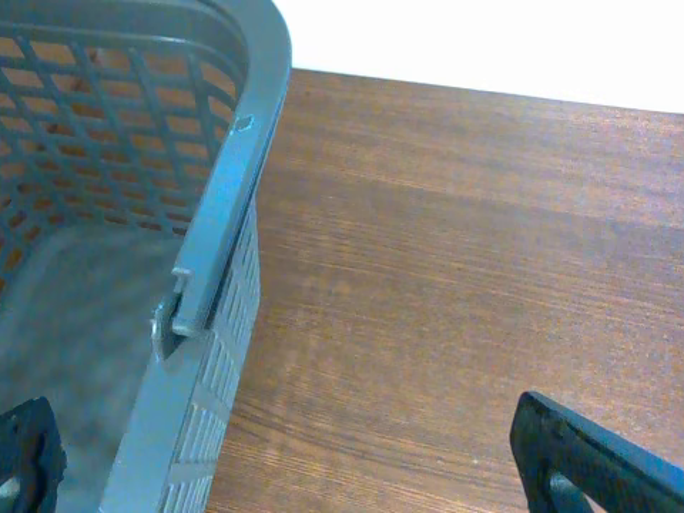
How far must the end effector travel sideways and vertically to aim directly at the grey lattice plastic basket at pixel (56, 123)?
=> Left: 0.173 metres and up: 0.011 metres.
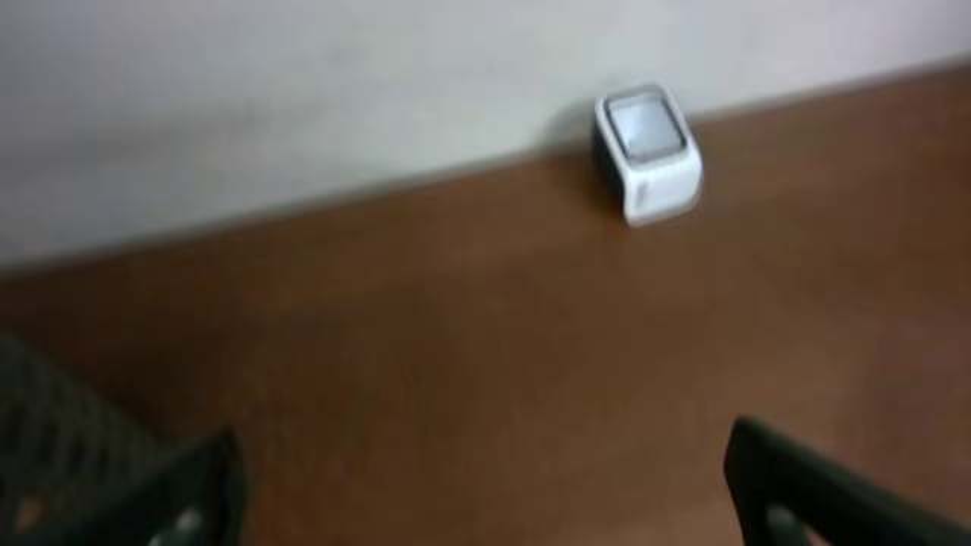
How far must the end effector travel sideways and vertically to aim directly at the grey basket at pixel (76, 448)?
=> Left: 0.247 metres and down: 0.151 metres.
